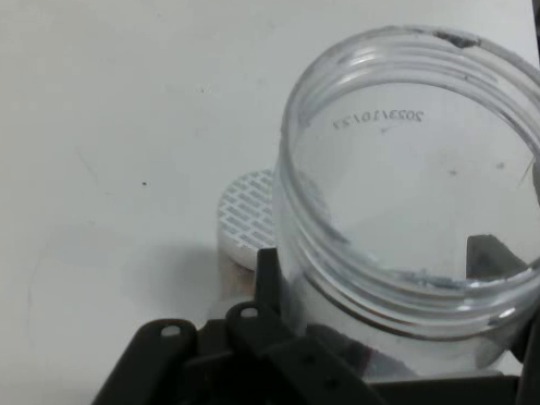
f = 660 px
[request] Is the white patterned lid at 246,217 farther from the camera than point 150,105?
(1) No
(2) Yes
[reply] 1
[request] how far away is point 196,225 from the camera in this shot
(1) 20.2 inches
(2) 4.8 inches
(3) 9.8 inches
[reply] 1
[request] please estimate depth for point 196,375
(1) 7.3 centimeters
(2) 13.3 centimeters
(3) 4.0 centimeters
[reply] 2
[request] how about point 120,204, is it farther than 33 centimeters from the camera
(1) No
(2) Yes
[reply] 2
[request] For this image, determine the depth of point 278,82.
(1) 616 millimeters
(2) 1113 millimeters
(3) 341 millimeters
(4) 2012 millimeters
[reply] 1
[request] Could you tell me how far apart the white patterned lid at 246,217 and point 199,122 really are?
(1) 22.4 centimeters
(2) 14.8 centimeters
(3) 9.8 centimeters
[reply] 1
